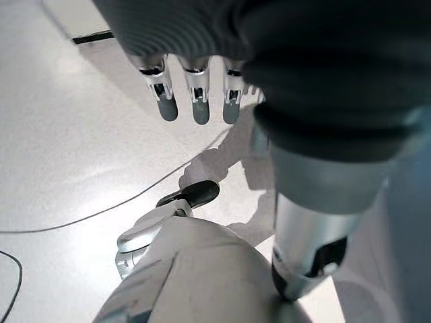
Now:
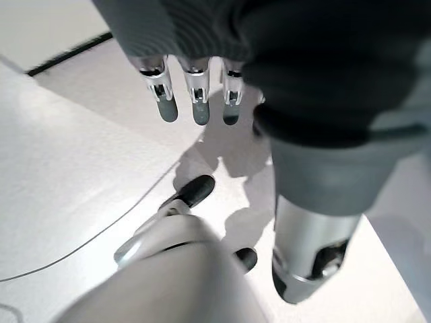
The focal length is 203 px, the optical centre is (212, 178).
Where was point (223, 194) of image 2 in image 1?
[224, 203]
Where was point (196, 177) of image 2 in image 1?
[201, 181]
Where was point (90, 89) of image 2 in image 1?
[127, 71]
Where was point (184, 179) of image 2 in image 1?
[190, 179]
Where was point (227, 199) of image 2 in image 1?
[227, 210]
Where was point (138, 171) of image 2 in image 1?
[150, 160]
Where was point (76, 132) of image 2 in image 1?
[102, 108]
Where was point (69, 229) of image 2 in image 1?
[70, 198]
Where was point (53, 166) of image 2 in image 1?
[72, 134]
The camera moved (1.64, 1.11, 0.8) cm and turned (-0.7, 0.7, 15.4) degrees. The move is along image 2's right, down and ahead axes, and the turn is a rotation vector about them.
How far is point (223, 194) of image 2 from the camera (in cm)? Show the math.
In image 1: (224, 203)
Lens distortion: small
Corrected for the turn = (224, 203) rotated by (0.7, -0.7, -15.4) degrees = (227, 197)
Shift in x = 227 - 223 = 4 px, too small to triangulate
Depth ≈ 65.3 cm
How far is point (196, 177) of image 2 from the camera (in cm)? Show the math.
In image 1: (201, 181)
Lens distortion: small
Corrected for the turn = (201, 181) rotated by (0.7, -0.7, -15.4) degrees = (199, 182)
Shift in y = 182 - 177 = 5 px, too small to triangulate
Depth ≈ 63.5 cm
